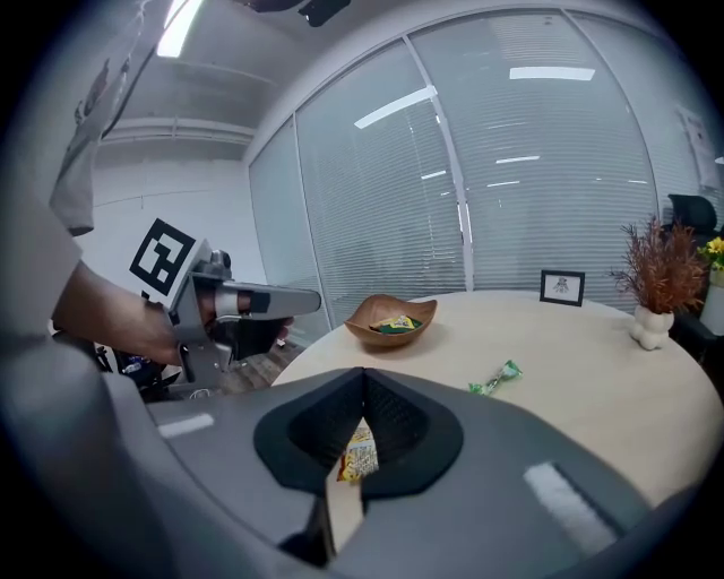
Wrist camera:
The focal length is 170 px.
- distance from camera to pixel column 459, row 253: 76.3 cm
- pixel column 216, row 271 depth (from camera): 13.3 cm
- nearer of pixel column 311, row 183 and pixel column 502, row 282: pixel column 502, row 282
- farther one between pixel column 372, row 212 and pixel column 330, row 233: pixel column 330, row 233
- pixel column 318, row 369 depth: 36.5 cm
